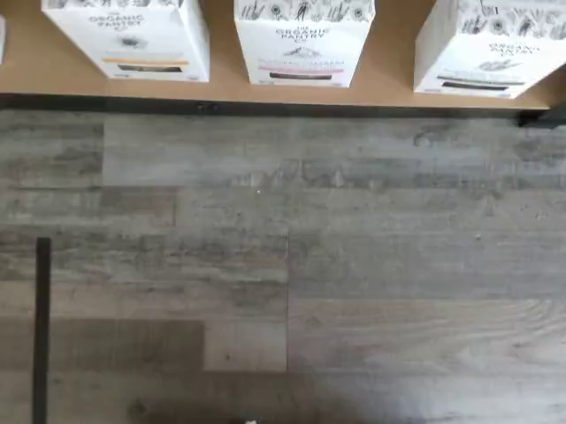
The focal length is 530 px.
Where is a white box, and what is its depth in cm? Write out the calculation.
Position in the image: (134, 39)
Edges: (72, 41), (208, 41)
Apparent size = 208 − 72 = 136 px
Physical size ≈ 14.3 cm
Distance = focal length × physical size ÷ apparent size = 530 × 14.3 ÷ 136 = 55.7 cm
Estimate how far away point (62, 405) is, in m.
0.681
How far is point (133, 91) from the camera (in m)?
0.644
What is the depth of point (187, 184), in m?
0.705
